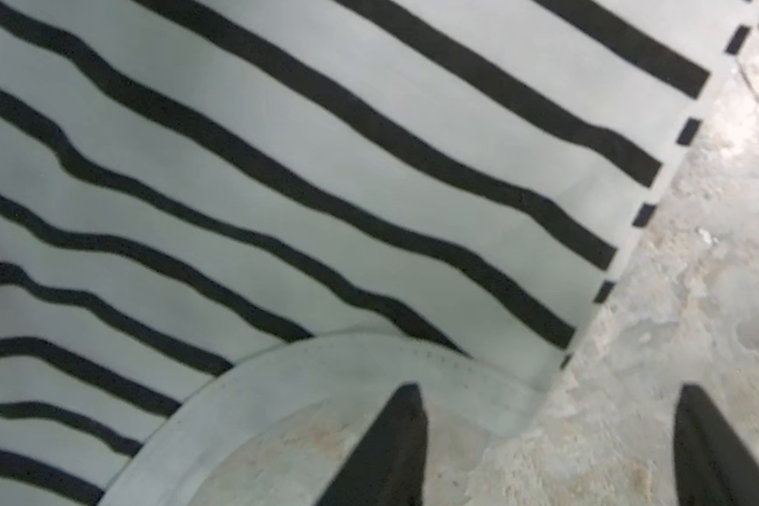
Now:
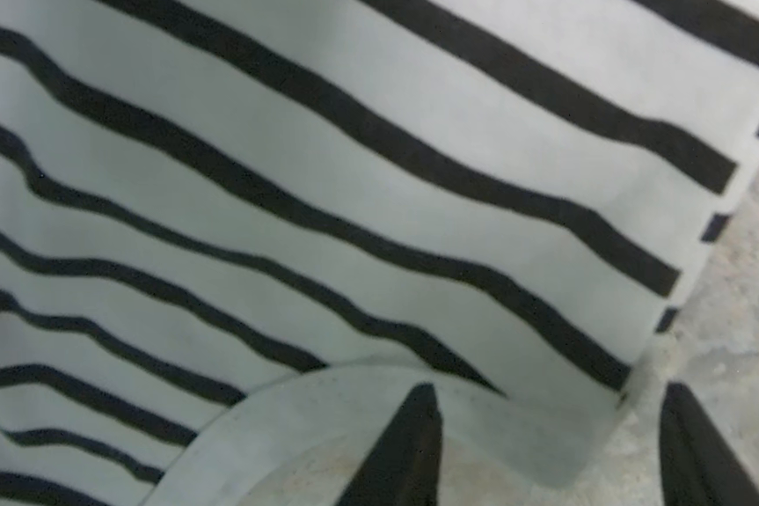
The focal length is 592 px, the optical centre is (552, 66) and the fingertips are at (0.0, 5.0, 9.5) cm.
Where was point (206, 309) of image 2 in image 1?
[207, 283]
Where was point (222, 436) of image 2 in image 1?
[205, 405]
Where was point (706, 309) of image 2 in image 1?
[636, 285]
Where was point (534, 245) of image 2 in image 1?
[500, 227]
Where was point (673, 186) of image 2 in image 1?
[613, 180]
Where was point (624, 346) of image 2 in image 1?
[571, 313]
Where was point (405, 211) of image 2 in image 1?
[396, 195]
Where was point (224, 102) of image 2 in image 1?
[249, 99]
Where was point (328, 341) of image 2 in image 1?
[317, 312]
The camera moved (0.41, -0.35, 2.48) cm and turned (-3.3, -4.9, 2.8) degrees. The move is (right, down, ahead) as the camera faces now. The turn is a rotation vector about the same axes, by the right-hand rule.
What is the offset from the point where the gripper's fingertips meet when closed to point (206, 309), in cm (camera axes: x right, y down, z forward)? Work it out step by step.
In image 1: (207, 283)
Lens distortion: small
With the camera's turn undone = (207, 283) rotated by (3.3, 4.9, -2.8) degrees = (287, 251)
Shift in x = 287 - 206 = 81 px
Pixels from centre = 287 - 552 = -265 px
Depth = (focal length × move right - pixels from centre × move ahead) / shift = (592 × 0.41 - (-265) × 2.48) / 81 = (242.72 - (-657.2)) / 81 = 899.92 / 81 = 11.1 cm
Right of the camera ≈ -6.5 cm
Down from the camera ≈ 4.2 cm
From the fingertips = (right, down, depth) - fingertips = (-6.5, 4.2, 11.1) - (0.0, 5.0, 9.5) = (-6.5, -0.8, 1.6) cm
If I closed now, would that point be between the fingertips? no
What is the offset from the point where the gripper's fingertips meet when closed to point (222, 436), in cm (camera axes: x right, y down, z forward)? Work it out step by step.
In image 1: (205, 405)
Lens distortion: small
With the camera's turn undone = (205, 405) rotated by (3.3, 4.9, -2.8) degrees = (294, 362)
Shift in y = 362 - 436 = -74 px
Pixels from centre = 362 - 66 = 296 px
Depth = (focal length × move down - pixels from centre × move ahead) / shift = (592 × (-0.35) - 296 × 2.48) / (-74) = (-207.2 - 734.08) / (-74) = -941.28 / (-74) = 12.7 cm
Right of the camera ≈ -7.1 cm
Down from the camera ≈ 7.4 cm
From the fingertips = (right, down, depth) - fingertips = (-7.1, 7.4, 12.7) - (0.0, 5.0, 9.5) = (-7.1, 2.4, 3.2) cm
If I closed now, would that point be between the fingertips? no
